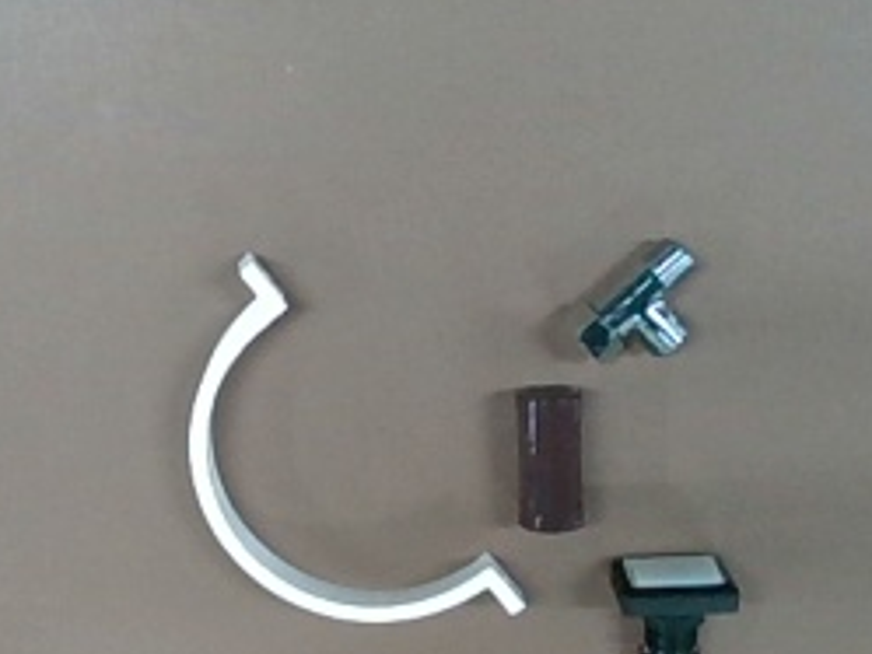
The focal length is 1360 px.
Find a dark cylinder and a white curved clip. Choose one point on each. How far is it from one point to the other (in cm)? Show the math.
Dark cylinder: at (548, 414), depth ≈ 58.9 cm
White curved clip: at (299, 589), depth ≈ 61.9 cm
Offset across the image ≈ 13.3 cm
Depth offset = 61.9 − 58.9 = 3.0 cm
Straight-line distance = √(offset across the image² + depth offset²) = √(13.3² + 3.0²) = 13.6 cm
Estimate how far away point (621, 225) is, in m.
0.591
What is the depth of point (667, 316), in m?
0.582
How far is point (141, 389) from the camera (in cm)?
62.5
